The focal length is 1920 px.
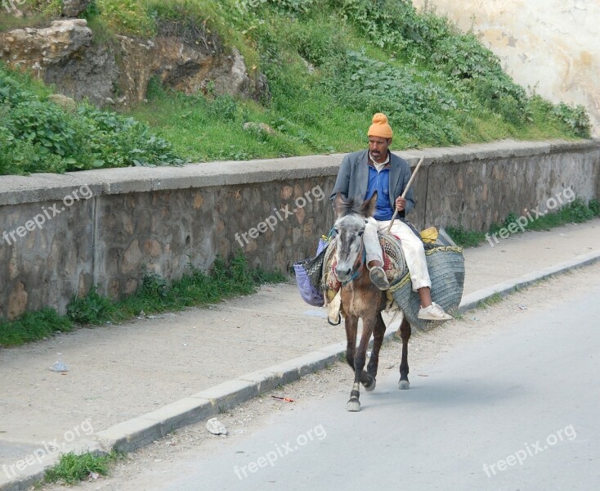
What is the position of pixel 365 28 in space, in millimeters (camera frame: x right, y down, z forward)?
(1370, -4520, 40014)

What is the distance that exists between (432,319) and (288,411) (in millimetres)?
1497

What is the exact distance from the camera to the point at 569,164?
42.6 meters

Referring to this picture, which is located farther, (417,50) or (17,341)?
(417,50)

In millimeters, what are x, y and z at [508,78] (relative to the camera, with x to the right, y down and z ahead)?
(4683, -3730, 43075)

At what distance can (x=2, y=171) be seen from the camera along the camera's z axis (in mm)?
17772

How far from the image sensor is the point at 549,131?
1660 inches

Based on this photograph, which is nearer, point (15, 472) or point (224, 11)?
point (15, 472)

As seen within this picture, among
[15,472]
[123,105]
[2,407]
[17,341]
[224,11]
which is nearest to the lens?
[15,472]

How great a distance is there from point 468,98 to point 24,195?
76.6 ft

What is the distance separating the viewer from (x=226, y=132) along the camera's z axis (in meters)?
25.7

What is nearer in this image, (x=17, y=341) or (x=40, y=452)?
(x=40, y=452)

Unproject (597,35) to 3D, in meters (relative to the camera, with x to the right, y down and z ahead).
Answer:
(6.97, -4.92, 45.07)

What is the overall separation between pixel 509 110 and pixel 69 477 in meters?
29.9

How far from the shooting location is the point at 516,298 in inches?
1020

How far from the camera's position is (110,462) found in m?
12.0

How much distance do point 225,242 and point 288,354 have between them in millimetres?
5084

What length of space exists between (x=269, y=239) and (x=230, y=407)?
9.67m

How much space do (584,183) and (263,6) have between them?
11.6 m

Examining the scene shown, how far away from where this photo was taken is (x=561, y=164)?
137 ft

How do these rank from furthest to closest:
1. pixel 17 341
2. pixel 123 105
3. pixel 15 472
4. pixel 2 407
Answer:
1. pixel 123 105
2. pixel 17 341
3. pixel 2 407
4. pixel 15 472

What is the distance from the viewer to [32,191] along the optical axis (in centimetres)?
1705

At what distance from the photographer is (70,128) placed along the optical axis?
20175mm
